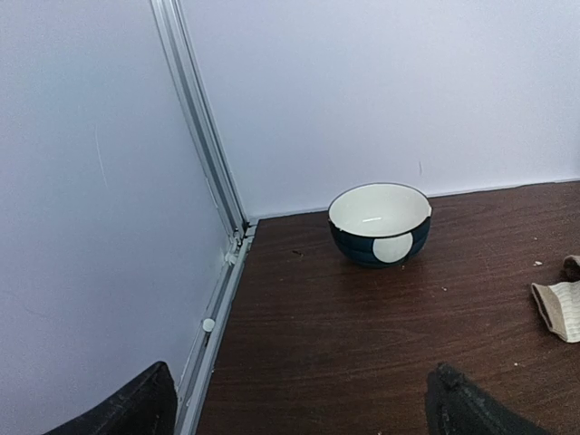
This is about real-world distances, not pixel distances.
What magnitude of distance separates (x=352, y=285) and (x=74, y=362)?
27.6cm

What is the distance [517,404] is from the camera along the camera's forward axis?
167 mm

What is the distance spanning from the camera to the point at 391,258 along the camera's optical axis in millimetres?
297

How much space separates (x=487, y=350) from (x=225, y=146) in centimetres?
43.8

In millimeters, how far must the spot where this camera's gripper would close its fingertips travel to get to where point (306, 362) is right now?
176

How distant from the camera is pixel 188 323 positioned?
340mm

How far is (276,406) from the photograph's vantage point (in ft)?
0.732

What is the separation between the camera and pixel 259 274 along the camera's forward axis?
1.223 ft

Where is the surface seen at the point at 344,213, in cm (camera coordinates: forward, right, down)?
(35.9, 5.6, -1.5)

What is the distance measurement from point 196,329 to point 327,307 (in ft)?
0.564

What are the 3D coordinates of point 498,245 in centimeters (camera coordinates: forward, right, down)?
(31.8, 24.6, 2.3)

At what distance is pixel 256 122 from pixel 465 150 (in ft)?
1.068

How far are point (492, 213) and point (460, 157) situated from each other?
0.106 metres

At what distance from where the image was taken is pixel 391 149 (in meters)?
0.434

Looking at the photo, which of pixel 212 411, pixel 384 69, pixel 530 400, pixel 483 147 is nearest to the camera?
pixel 530 400

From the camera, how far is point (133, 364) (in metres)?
0.233

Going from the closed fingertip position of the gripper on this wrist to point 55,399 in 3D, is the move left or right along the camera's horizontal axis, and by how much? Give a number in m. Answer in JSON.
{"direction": "left", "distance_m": 0.169}

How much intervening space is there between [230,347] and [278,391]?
0.073m

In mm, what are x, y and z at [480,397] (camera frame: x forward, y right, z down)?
(64, 50, 47)

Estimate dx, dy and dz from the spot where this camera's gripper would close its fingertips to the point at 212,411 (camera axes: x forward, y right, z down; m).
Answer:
(0.133, -0.076, 0.109)

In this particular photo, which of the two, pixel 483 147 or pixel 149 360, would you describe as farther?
pixel 483 147

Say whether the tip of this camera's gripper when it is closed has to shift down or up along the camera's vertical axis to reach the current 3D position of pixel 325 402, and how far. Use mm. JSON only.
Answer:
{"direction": "down", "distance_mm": 90}

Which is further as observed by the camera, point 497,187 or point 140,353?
point 497,187

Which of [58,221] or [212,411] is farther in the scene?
[212,411]

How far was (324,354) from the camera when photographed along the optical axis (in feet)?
0.847

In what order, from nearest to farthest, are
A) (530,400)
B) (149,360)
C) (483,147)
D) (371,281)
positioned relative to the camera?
1. (530,400)
2. (149,360)
3. (371,281)
4. (483,147)

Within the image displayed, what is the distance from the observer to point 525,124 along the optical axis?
1.231 feet
